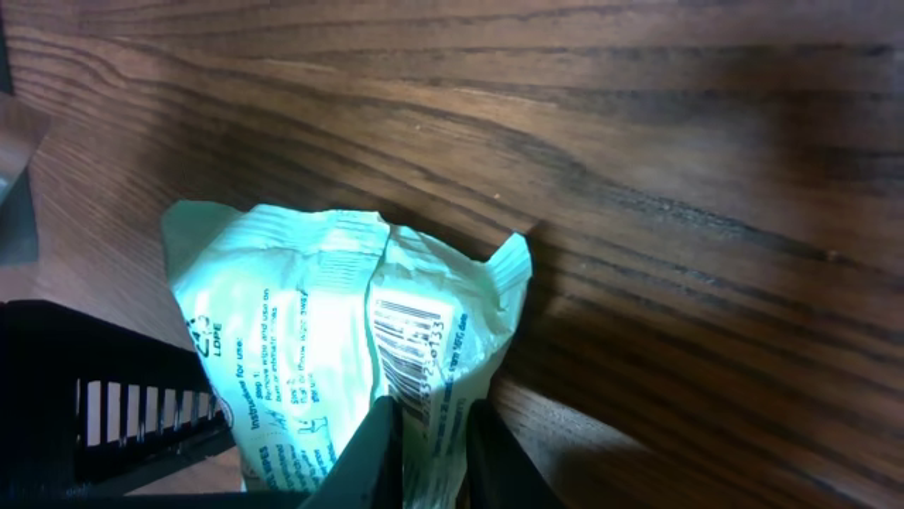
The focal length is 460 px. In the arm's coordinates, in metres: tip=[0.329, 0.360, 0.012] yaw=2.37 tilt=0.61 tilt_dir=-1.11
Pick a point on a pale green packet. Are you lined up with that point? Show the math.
Pale green packet: at (343, 313)
Going straight down, the gripper lands at: (447, 420)
Gap right in the image: about -0.020 m
Gap up in the image: about 0.022 m
Image right, in the arm's axes = (cos(yaw), sin(yaw)) = (cos(2.37), sin(2.37)) = (-0.717, 0.697)
Image up, in the arm's axes = (-sin(yaw), cos(yaw)) = (-0.697, -0.717)
Move = gap right * image right + gap up * image up = -0.020 * (-0.717, 0.697) + 0.022 * (-0.697, -0.717) = (-0.001, -0.030) m
New position = tip + move = (0.329, 0.360) + (-0.001, -0.030) = (0.328, 0.330) m
Distance to move = sqrt((-0.001)^2 + (-0.030)^2) = 0.030 m
Lined up (within 0.02 m)? 0.030 >= 0.02, so no
